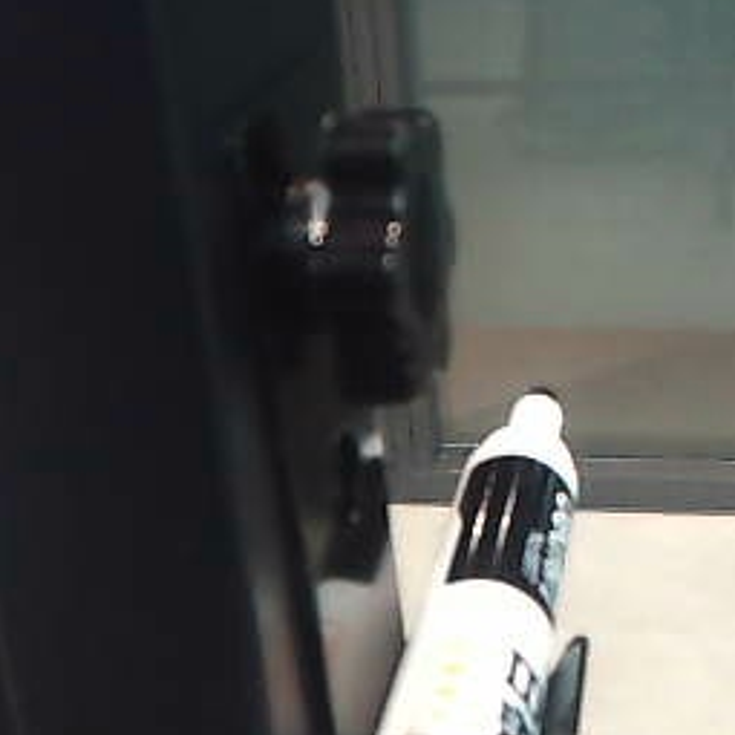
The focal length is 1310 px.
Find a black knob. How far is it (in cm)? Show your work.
Position in the image: (367, 223)
Endpoints: (368, 110), (368, 402)
Apparent span = 402 - 110 = 292 px
True span ≈ 2.1 cm
Depth = focal length * true span / apparent span = 1310 * 2.1 / 292 = 9.4 cm
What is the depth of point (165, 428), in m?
0.082
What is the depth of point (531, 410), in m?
0.168
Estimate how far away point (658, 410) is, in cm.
183.9
